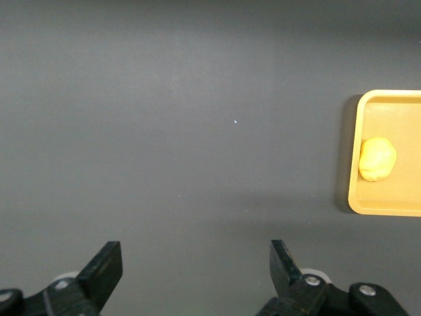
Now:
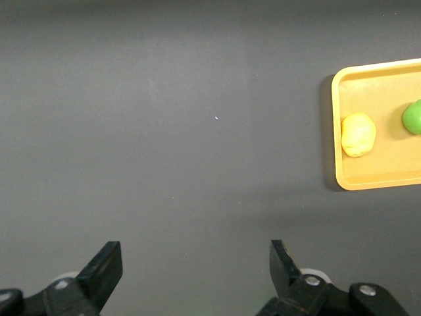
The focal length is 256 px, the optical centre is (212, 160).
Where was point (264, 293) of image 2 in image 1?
[257, 305]
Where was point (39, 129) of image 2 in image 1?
[52, 107]
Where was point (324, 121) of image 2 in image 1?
[344, 140]
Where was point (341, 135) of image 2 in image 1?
[360, 156]
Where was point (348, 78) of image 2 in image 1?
[375, 100]
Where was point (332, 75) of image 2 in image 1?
[359, 95]
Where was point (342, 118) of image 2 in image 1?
[363, 139]
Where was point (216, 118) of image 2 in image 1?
[235, 121]
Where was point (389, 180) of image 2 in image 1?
[401, 209]
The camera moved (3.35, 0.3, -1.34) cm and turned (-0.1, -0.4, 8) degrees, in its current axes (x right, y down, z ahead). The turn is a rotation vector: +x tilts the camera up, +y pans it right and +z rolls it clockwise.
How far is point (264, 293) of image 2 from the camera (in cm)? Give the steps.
In image 1: (257, 305)
Lens distortion: small
With the camera's turn undone = (257, 305) rotated by (0.1, 0.4, -8) degrees = (279, 297)
Disparity in x = 279 - 264 = 15 px
Pixels from centre = 279 - 212 = 67 px
Depth = (focal length × move right - pixels from centre × move ahead) / disparity = (256 × 3.35 - 67 × (-1.34)) / 15 = (857.6 - (-89.78)) / 15 = 947.38 / 15 = 63.2 cm
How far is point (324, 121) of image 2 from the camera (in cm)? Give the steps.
In image 1: (344, 140)
Lens distortion: small
With the camera's turn undone = (344, 140) rotated by (0.1, 0.4, -8) degrees = (342, 121)
Disparity in x = 342 - 324 = 18 px
Pixels from centre = 342 - 212 = 130 px
Depth = (focal length × move right - pixels from centre × move ahead) / disparity = (256 × 3.35 - 130 × (-1.34)) / 18 = (857.6 - (-174.2)) / 18 = 1031.8 / 18 = 57.3 cm
